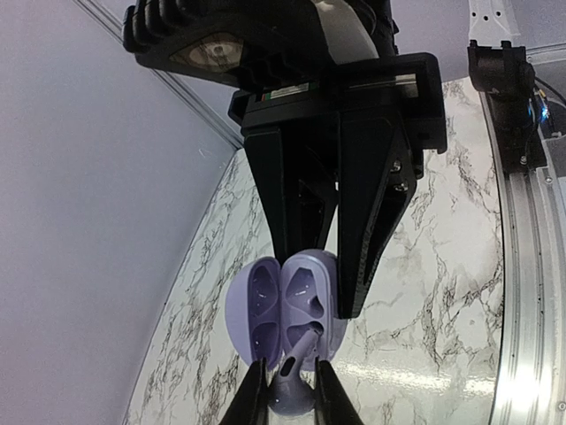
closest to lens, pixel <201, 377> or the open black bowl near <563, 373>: no open black bowl in view
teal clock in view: no
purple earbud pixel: <292, 390>
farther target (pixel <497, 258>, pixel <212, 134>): pixel <212, 134>
